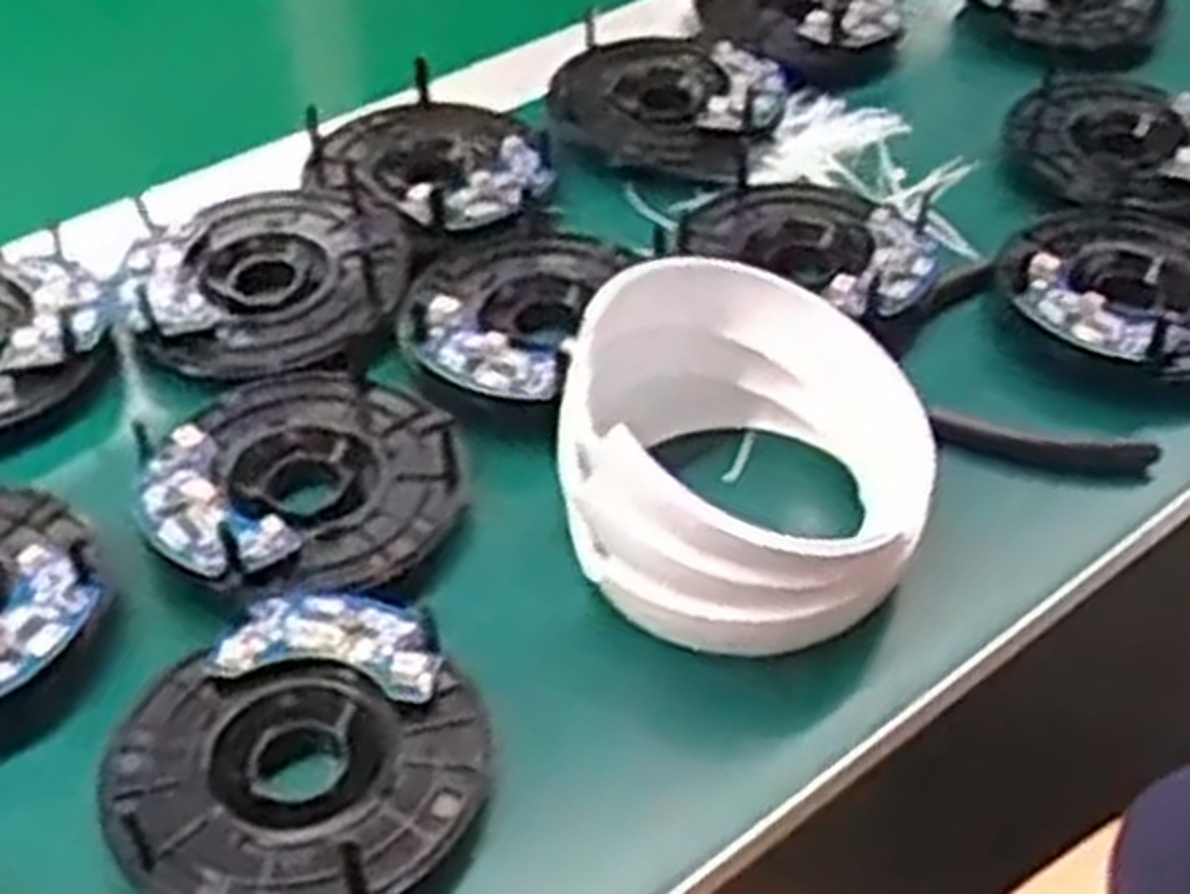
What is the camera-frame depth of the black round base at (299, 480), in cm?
51.3
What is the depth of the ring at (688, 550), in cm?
50.5
